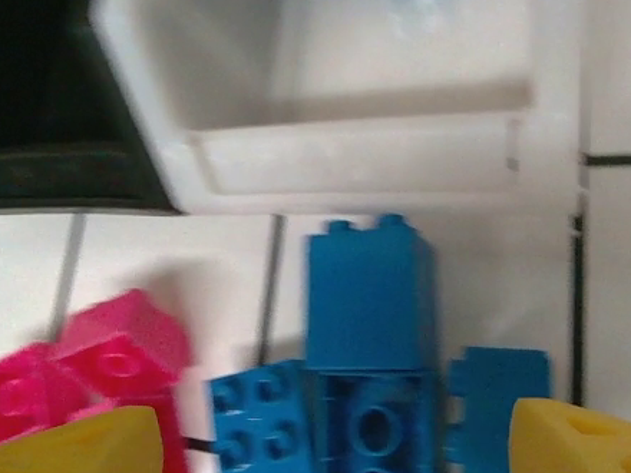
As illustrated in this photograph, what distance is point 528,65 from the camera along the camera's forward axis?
18.1 centimetres

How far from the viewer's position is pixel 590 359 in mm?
156

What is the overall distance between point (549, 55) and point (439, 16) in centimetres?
8.7

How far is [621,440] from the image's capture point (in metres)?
0.074

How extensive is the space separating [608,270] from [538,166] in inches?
1.79

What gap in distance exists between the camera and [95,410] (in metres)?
0.187

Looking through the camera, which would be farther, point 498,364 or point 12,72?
point 12,72

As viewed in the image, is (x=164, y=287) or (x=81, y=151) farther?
(x=164, y=287)

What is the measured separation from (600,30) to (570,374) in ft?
0.350

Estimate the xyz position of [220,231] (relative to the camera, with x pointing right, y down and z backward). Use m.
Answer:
(-0.036, -0.002, -0.217)

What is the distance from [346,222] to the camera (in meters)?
0.167

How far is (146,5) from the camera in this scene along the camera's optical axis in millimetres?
155

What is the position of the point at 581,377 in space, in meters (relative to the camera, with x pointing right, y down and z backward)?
(0.073, 0.039, -0.156)

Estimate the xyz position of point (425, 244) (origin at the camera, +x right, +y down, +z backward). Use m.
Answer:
(0.032, 0.002, -0.167)

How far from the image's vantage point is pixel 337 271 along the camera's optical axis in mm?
159

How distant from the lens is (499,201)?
145mm

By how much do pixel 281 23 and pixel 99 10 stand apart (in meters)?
0.087

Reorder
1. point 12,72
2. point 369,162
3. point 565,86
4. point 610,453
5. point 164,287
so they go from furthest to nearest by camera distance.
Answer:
point 12,72, point 164,287, point 369,162, point 565,86, point 610,453

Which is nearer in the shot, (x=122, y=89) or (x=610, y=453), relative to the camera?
(x=610, y=453)

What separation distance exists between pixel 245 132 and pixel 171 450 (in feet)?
0.365

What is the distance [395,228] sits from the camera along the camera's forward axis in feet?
0.512

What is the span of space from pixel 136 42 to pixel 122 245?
10.4cm

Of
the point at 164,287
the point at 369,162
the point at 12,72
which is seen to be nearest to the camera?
the point at 369,162
